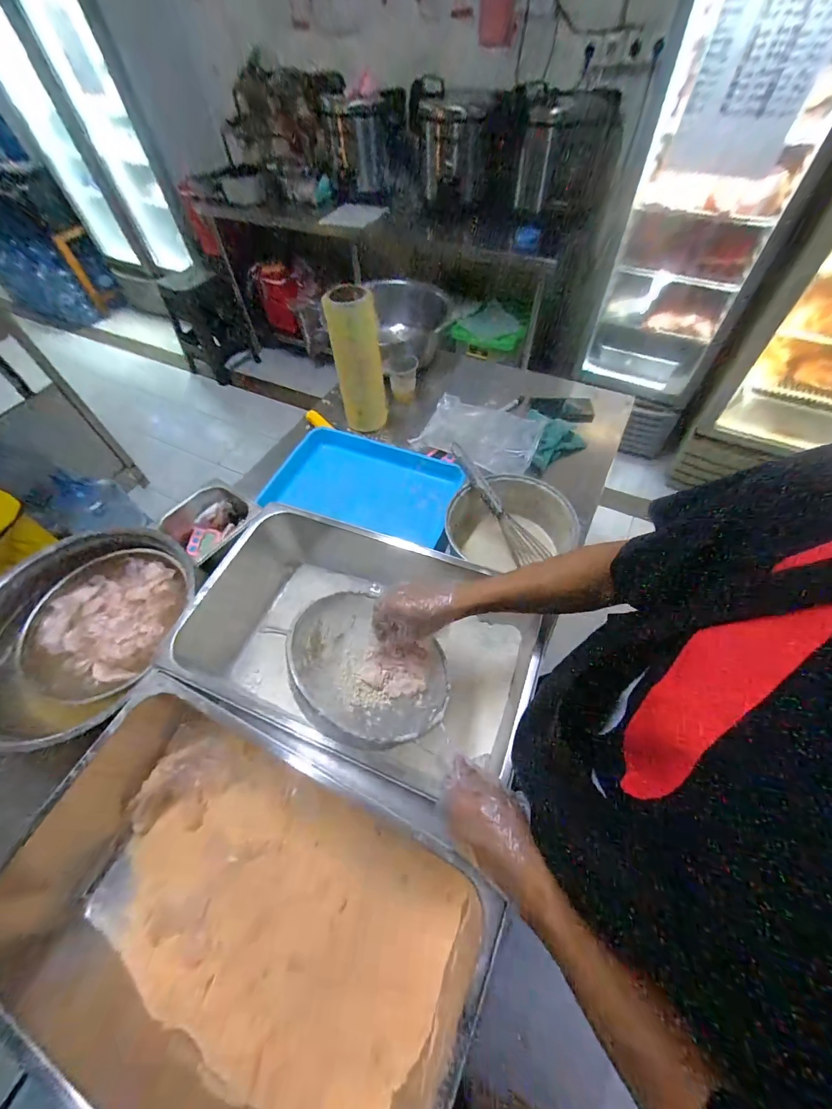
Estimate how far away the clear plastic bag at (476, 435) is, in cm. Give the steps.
Edges: (425, 424), (536, 451)
Physical span ≈ 27.3 cm
Apparent span = √((536 - 425)² + (451 - 424)²) = 114 px
Focal length ≈ 400 px
Distance from the camera = focal length · physical span / apparent span = 400 · 27.3 / 114 = 95.8 cm
